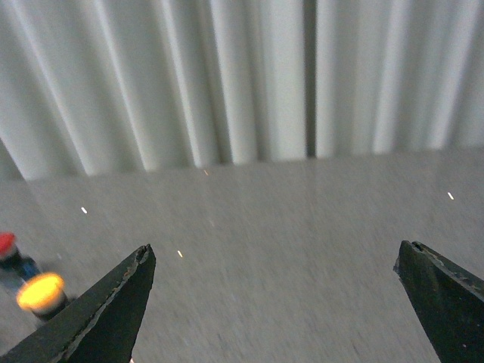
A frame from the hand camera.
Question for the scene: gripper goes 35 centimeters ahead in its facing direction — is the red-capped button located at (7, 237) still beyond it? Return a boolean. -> false
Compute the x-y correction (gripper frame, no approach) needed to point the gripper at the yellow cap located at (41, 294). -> left by 19.9 centimeters, down by 16.2 centimeters
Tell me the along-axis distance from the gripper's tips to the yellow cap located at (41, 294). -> 11.6 centimeters
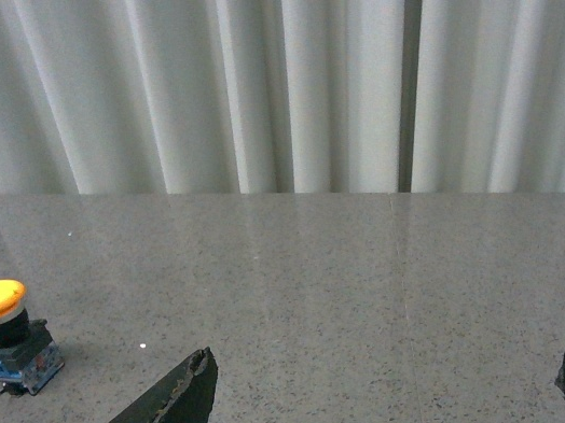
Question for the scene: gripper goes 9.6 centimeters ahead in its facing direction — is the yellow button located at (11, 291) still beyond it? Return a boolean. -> true
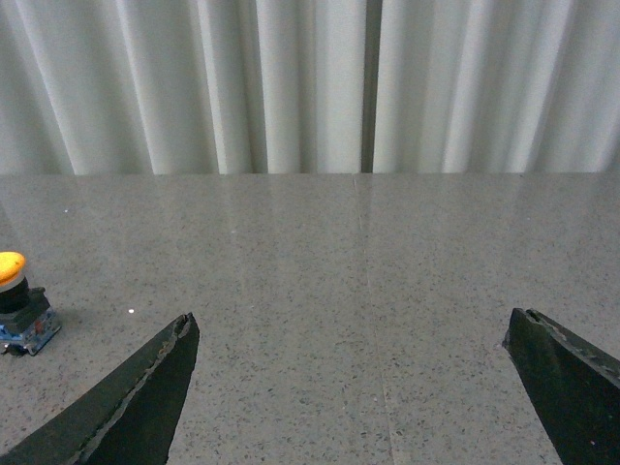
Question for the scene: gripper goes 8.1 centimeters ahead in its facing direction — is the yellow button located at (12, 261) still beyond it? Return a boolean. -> true
